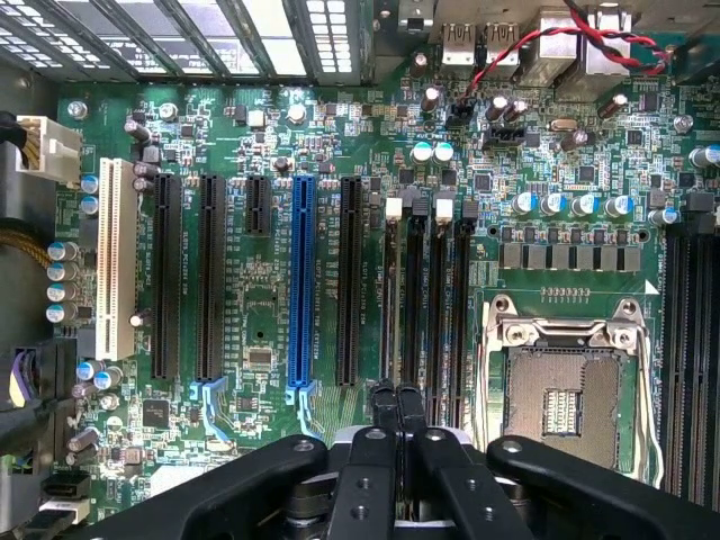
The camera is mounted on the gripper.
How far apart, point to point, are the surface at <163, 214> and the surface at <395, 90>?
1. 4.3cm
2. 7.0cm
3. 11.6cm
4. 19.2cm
3
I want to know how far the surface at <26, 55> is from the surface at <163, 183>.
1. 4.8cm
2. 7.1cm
2
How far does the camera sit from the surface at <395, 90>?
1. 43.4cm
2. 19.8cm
2
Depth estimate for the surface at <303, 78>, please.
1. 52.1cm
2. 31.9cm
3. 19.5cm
3
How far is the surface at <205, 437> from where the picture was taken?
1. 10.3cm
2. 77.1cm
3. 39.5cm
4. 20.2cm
4
